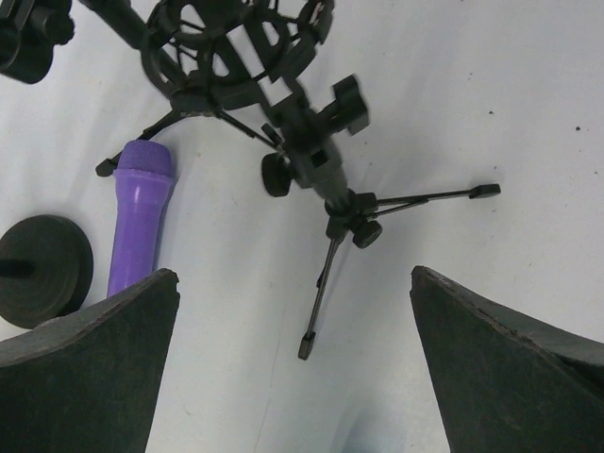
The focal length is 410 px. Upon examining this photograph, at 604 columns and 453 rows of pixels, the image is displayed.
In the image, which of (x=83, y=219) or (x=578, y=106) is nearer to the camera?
(x=578, y=106)

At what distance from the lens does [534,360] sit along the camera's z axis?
0.07 m

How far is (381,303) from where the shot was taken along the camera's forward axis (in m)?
0.32

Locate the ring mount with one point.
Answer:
(312,155)

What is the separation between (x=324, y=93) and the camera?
1.187 feet

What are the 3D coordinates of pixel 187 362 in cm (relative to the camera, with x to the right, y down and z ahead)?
(-9.9, 11.7, 34.5)

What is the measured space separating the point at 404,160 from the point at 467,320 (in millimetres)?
252

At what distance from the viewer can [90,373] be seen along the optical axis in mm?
84

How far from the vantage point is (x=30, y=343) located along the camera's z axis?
0.08 m

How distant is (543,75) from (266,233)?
0.26 m

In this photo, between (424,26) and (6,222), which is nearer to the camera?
(424,26)

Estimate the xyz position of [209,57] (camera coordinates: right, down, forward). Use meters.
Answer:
(-0.039, -0.072, 0.171)

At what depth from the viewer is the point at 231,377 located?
13.20 inches

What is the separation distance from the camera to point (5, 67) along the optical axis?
0.656 feet

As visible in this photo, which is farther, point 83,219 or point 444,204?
point 83,219

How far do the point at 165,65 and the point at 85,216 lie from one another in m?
0.25

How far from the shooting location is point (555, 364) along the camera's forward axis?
2.67 inches

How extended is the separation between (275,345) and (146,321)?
22.9 centimetres
